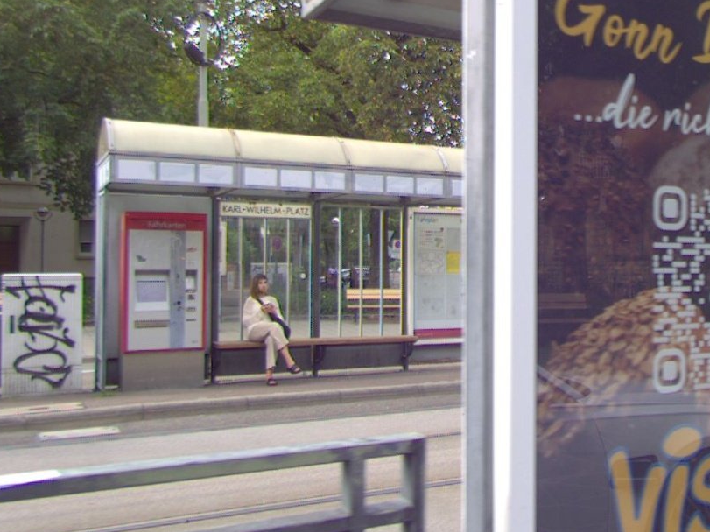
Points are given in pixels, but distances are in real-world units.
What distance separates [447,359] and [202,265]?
10.9ft

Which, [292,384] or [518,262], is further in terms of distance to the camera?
[292,384]

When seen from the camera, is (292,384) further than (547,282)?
Yes

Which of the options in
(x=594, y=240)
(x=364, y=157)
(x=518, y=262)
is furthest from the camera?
(x=364, y=157)

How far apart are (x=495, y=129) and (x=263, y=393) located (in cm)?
799

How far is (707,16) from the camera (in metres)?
1.99

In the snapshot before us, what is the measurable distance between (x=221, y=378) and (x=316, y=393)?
4.07 feet

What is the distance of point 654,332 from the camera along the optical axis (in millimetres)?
1990

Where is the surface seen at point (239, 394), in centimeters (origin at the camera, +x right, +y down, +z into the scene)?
(-114, 127, 936)

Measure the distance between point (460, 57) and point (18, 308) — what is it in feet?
30.7

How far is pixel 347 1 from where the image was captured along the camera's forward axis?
3074 mm

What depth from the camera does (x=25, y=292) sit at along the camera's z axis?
10343mm

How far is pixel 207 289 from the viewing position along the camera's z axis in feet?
37.2

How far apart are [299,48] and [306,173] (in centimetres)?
1734

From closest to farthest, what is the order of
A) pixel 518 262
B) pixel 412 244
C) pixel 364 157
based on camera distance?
1. pixel 518 262
2. pixel 364 157
3. pixel 412 244

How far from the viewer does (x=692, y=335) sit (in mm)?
2005

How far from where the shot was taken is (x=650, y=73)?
1971mm

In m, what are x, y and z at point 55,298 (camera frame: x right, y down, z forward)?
(-3.23, 0.34, 10.42)

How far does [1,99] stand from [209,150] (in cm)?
1557

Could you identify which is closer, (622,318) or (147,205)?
(622,318)

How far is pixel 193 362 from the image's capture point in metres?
10.9

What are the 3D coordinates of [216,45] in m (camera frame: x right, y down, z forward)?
(-3.57, -5.70, 24.12)

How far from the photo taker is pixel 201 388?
9.40 meters
